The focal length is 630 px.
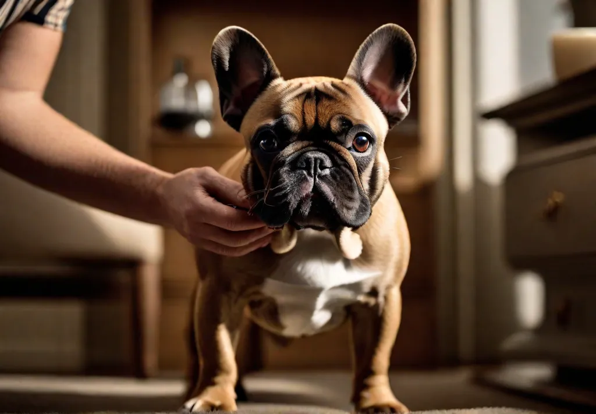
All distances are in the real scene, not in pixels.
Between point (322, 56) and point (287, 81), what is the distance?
1.15 metres

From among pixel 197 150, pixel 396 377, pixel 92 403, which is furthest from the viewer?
pixel 197 150

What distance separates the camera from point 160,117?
1860 millimetres

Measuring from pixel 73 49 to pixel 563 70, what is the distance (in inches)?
58.9

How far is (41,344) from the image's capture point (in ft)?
6.61

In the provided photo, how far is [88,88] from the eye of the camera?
6.51ft

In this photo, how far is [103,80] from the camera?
1.95 m

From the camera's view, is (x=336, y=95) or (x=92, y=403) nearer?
(x=336, y=95)

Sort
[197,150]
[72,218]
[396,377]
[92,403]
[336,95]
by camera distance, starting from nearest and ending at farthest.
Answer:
[336,95] < [92,403] < [396,377] < [72,218] < [197,150]

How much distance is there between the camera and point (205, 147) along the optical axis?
1.73m

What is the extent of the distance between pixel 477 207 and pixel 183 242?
874 mm

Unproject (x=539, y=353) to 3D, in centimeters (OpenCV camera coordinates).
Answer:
(47, 28, 122)

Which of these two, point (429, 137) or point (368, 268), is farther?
point (429, 137)

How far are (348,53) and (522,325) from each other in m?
0.92

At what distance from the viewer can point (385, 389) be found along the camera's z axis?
694 mm

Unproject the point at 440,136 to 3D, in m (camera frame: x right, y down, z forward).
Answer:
(0.42, -0.21, 1.85)

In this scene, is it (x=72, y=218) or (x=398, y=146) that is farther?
(x=398, y=146)

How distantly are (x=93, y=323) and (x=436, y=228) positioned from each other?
1087mm

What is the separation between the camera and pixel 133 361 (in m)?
1.47

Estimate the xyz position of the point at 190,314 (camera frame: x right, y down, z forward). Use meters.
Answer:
(-0.13, 0.13, 0.77)

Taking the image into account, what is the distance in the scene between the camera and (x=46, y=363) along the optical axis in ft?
6.34

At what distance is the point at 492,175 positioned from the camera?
189cm

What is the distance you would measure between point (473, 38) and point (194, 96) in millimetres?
849
